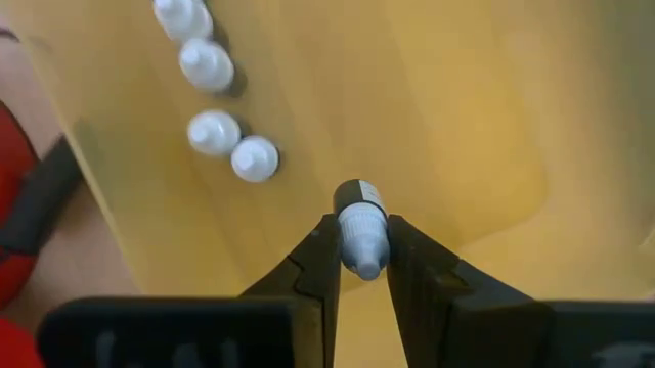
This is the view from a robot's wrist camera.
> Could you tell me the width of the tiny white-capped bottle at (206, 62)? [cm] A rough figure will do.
It measures about 2 cm.
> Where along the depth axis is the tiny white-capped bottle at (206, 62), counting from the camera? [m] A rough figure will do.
Maybe 0.12 m.
